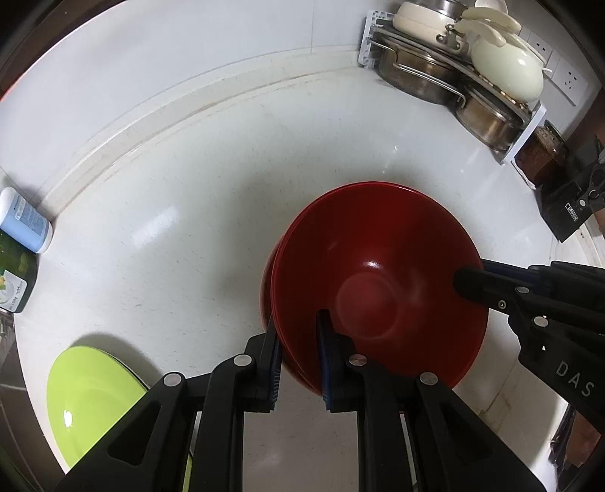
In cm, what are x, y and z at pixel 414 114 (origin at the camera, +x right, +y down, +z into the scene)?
(21.0, -26.2, 32.9)

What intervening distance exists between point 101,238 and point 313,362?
0.28m

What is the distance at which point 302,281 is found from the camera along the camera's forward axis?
0.13 meters

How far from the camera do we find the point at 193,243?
0.21 meters

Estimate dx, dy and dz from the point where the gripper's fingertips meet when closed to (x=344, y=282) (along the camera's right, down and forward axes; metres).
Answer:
(0.031, -0.018, 0.025)

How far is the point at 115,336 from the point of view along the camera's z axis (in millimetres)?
169

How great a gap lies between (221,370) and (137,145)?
1.240 feet

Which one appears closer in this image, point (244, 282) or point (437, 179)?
point (244, 282)

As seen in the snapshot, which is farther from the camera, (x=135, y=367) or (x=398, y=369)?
(x=135, y=367)

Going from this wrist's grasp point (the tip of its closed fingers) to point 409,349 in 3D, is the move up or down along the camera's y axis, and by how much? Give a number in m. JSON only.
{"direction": "down", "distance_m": 0.026}

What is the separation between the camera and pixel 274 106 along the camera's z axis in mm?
309

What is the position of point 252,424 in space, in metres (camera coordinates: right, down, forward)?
(-0.038, 0.134, 0.149)

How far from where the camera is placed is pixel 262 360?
0.08 m

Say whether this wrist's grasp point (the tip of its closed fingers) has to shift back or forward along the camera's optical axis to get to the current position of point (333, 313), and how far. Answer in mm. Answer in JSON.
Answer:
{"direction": "forward", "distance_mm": 19}

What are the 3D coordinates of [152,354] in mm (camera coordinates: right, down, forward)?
(-133, 88, 167)

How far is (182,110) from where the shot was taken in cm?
28.4

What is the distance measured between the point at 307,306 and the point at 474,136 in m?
0.49

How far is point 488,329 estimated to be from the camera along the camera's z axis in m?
0.18

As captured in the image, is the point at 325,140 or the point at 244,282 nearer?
the point at 244,282

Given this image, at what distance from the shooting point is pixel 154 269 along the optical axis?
0.20 metres

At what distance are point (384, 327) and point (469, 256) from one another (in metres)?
0.07

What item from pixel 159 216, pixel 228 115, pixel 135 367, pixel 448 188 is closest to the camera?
pixel 135 367

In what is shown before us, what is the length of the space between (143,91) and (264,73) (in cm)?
21.1

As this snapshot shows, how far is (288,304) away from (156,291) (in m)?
0.15

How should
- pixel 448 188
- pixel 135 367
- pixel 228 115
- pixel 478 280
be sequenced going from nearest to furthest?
pixel 478 280 < pixel 135 367 < pixel 448 188 < pixel 228 115

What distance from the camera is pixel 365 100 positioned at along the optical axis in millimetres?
332

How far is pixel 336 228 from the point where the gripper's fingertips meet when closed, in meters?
0.06
